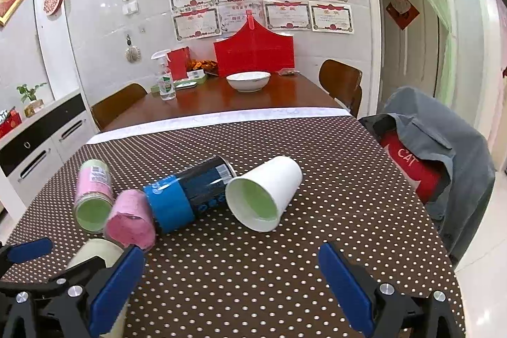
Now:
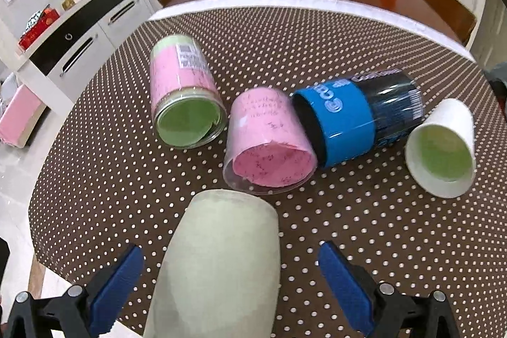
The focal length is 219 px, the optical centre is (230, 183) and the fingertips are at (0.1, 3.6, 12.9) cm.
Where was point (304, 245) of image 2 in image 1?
[156, 281]
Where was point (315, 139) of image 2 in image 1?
[151, 215]
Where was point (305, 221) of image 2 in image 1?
[158, 267]
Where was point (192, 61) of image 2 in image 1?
[98, 177]
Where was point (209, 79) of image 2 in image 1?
[106, 187]
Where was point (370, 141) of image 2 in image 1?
[189, 208]
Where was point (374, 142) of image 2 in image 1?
[192, 208]
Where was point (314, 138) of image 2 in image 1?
[151, 215]
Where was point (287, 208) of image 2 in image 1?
[148, 261]
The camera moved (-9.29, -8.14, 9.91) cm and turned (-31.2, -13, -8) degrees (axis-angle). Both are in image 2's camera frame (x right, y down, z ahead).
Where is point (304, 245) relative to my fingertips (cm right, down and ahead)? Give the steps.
In image 1: (156, 281)
Lens distortion: too large to triangulate
Estimated depth ≈ 16.3 cm
Right of the camera ≈ 5.9 cm
Down from the camera ≈ 4.9 cm
Offset = (right, down, depth) − fingertips = (5.9, 4.9, 16.3) − (0.1, 3.6, 12.9) = (5.8, 1.3, 3.4) cm
Would the fingertips close on that exact spot? no
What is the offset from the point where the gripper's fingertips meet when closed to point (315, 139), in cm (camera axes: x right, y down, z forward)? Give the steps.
In image 1: (151, 215)
Lens distortion: too large to triangulate
Estimated depth ≈ 14.5 cm
Right of the camera ≈ 6.0 cm
Down from the camera ≈ -3.1 cm
Offset = (right, down, depth) − fingertips = (6.0, -3.1, 14.5) − (0.1, 3.6, 12.9) = (5.9, -6.7, 1.6) cm
Would the fingertips close on that exact spot? no
